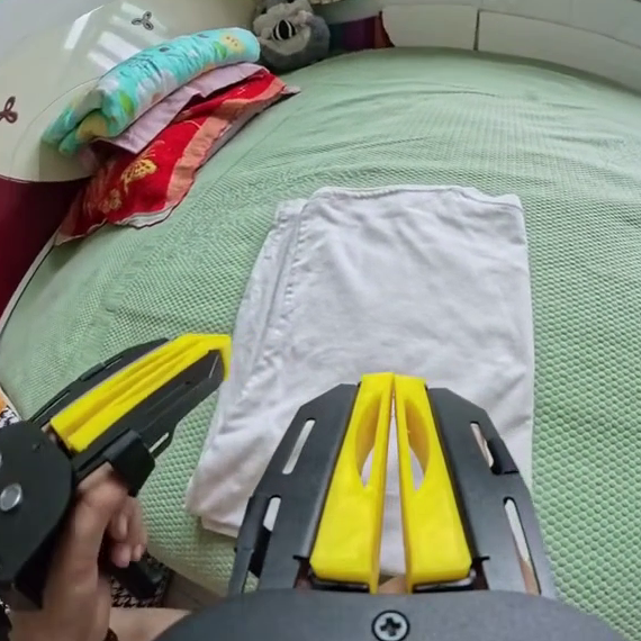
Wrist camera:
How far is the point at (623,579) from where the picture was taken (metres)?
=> 0.093
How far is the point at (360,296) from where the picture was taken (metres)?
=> 0.291
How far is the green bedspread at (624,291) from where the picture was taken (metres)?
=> 0.216
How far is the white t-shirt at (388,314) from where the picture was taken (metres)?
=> 0.273
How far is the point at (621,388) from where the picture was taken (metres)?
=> 0.172
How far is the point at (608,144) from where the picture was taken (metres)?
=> 0.393
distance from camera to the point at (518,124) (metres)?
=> 0.457
